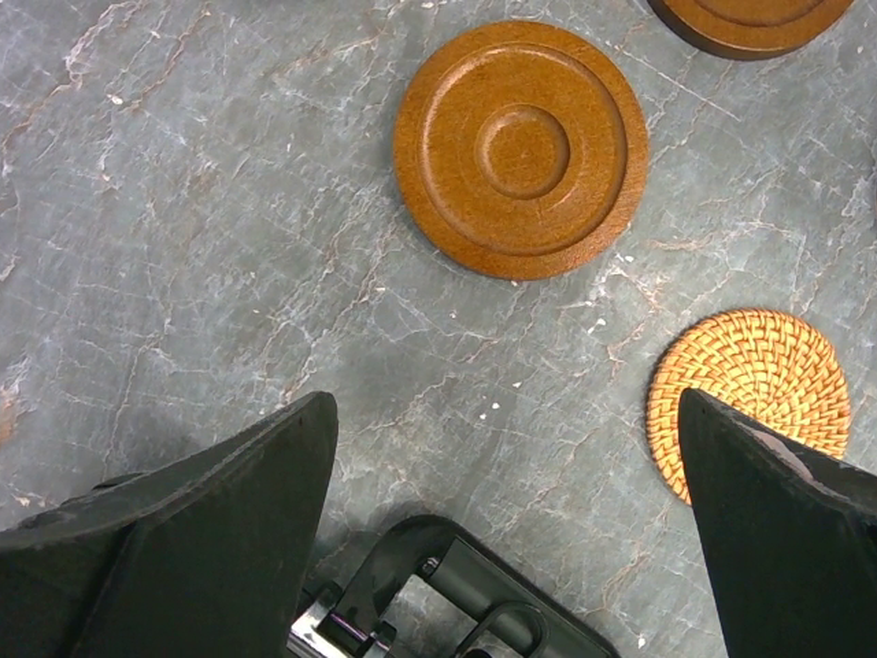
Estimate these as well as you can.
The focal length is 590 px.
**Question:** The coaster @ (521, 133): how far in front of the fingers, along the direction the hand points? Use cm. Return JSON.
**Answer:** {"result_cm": 14.8}

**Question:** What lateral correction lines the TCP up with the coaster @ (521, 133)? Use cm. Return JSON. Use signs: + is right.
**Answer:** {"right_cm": 0.7}

